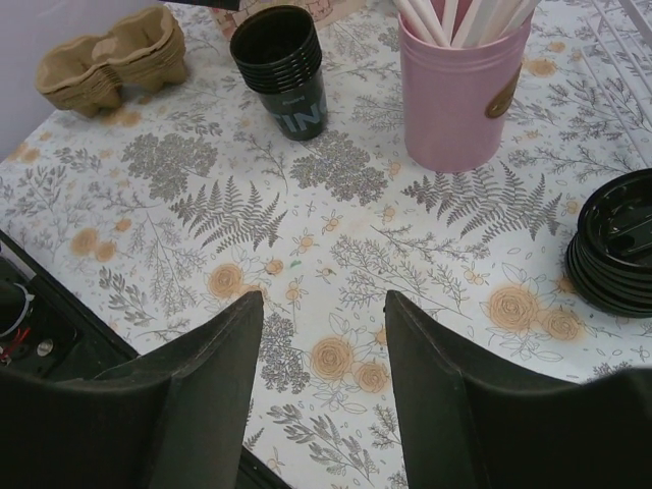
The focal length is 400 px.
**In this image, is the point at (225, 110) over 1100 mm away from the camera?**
No.

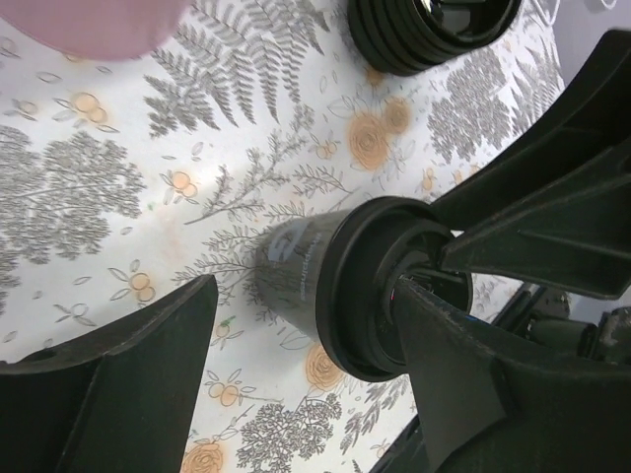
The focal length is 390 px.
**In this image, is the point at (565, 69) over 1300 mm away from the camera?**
No.

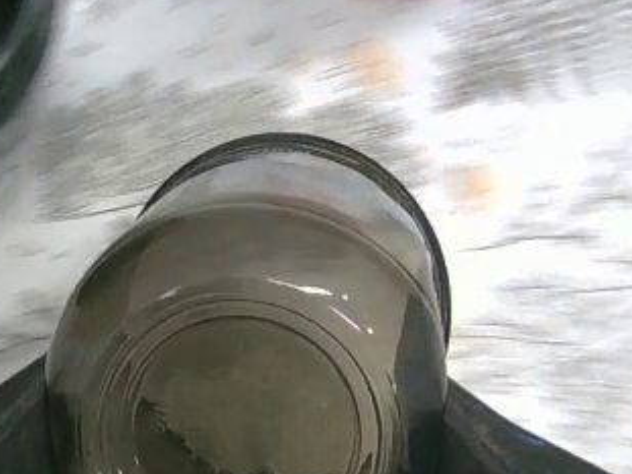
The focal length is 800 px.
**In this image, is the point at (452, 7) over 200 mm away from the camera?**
Yes.

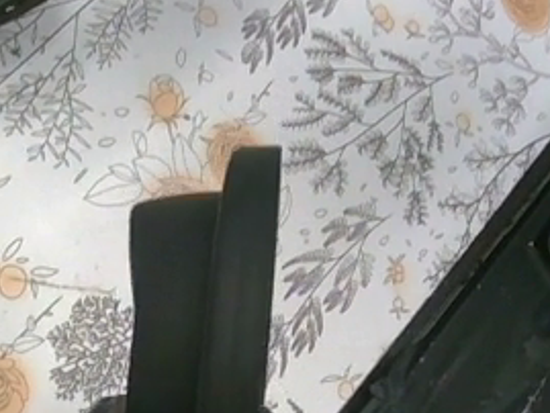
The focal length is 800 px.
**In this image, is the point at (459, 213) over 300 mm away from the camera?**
Yes.

